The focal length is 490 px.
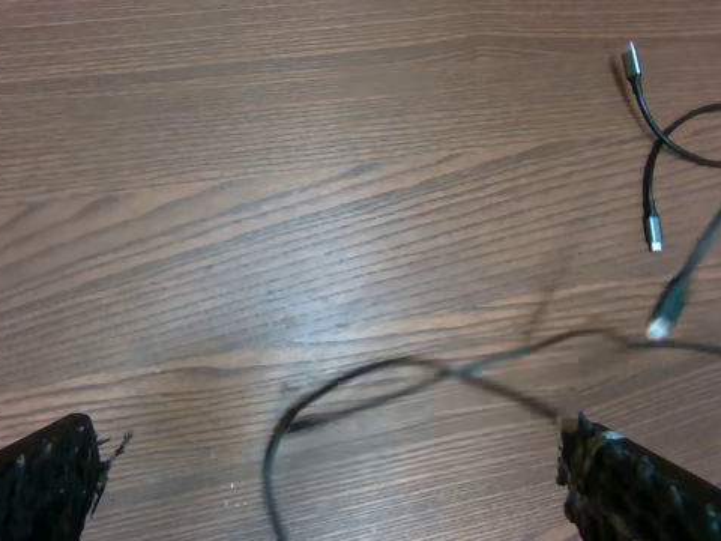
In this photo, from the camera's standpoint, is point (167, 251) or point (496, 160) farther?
point (496, 160)

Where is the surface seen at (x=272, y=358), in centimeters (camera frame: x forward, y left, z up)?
(32.9, 6.0, -6.0)

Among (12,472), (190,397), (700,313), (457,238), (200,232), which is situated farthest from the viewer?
(700,313)

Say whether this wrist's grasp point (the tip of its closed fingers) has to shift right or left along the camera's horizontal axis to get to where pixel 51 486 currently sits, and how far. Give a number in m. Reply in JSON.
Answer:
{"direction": "left", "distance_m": 0.046}

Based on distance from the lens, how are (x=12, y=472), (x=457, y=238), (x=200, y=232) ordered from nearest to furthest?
(x=12, y=472)
(x=200, y=232)
(x=457, y=238)

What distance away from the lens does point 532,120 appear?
0.41m

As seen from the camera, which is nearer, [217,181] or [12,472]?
[12,472]

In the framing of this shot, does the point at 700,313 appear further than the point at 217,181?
Yes

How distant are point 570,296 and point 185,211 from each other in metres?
0.29

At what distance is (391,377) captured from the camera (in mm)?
344

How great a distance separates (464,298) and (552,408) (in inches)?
4.04

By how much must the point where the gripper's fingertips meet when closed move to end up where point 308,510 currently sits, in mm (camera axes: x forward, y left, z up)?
(221, 29, -122)

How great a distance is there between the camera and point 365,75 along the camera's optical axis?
0.39m

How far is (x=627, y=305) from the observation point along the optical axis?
1.291 ft

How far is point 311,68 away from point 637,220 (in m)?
0.29

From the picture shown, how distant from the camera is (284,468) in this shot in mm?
318

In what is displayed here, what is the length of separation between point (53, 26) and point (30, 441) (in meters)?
0.38

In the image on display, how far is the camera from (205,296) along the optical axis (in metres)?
0.33

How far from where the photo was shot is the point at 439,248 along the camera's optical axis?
370 millimetres

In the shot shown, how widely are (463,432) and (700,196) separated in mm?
295

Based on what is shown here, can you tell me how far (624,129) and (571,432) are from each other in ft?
0.84

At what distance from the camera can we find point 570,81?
42.4 centimetres

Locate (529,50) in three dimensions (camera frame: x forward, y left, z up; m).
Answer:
(0.422, -0.144, 0.188)

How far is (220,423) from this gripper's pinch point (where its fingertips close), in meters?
0.24

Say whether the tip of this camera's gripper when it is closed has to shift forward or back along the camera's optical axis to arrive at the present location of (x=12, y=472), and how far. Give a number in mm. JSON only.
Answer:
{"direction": "back", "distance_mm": 26}

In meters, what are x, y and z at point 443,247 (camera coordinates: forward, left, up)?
(0.371, -0.062, 0.018)

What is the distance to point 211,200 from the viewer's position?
341 millimetres
